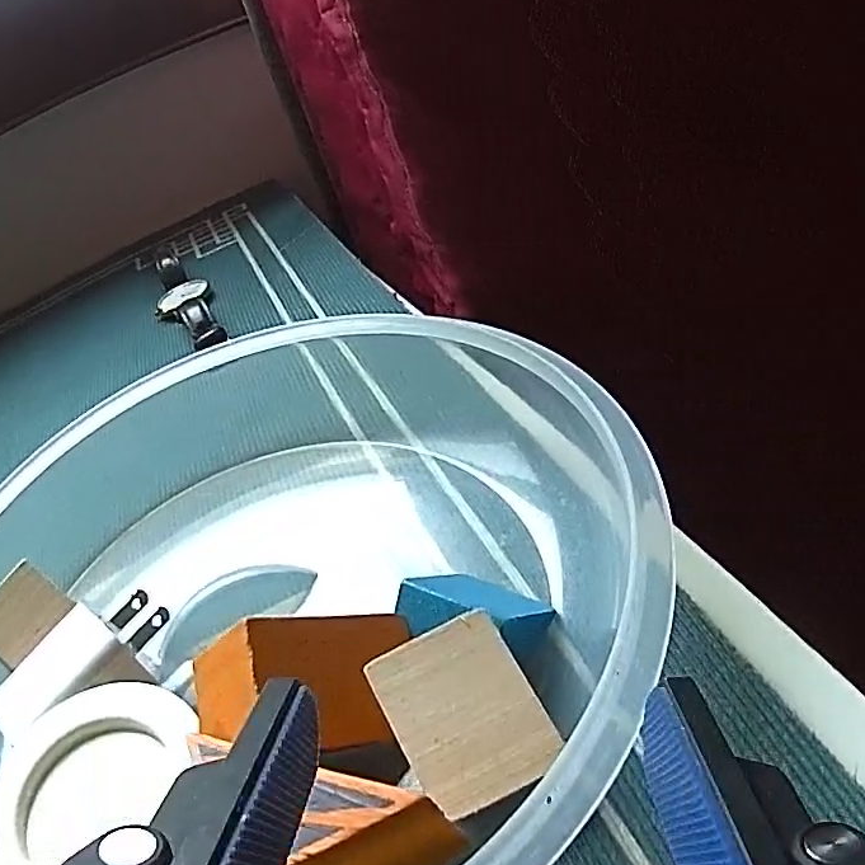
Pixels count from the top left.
Operator: I'd like to know the distance between the small tan wooden block at (470, 723) and the orange block at (323, 654).
Robot: 1.4 in.
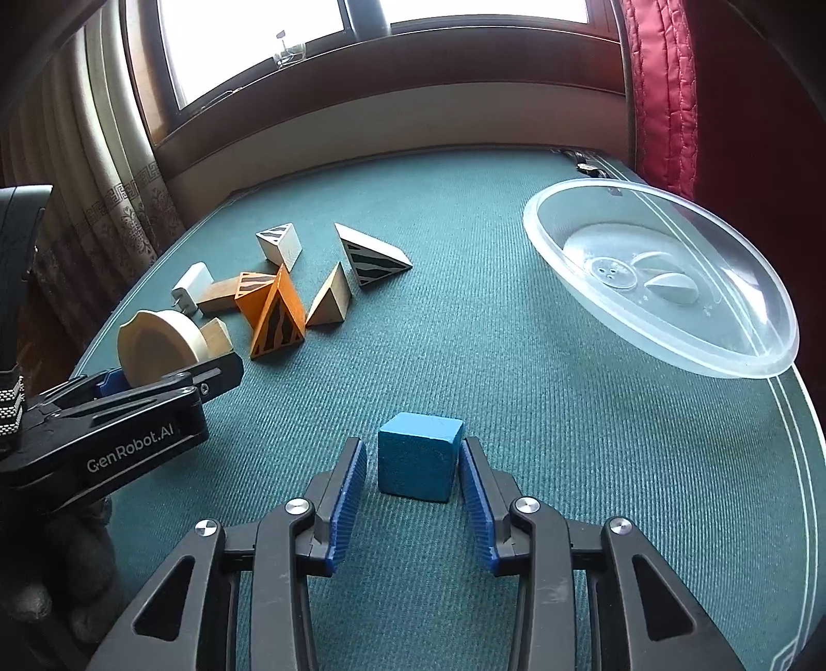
Operator: I'd like to know the distance between the blue block at (417, 446) and the white block at (279, 243).
Robot: 8.3 in.
